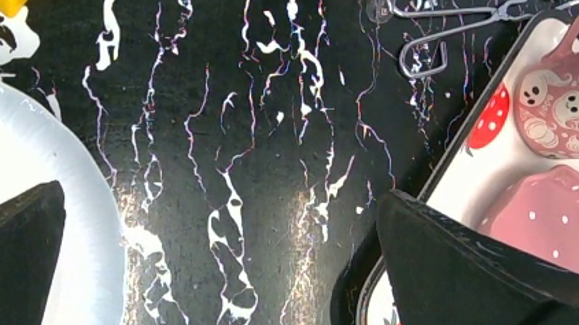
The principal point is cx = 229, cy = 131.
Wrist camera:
- quick one: x, y, z of the metal scissors from the camera in metres? axes x right, y up, z backward.
= (0.147, 0.069, -0.416)
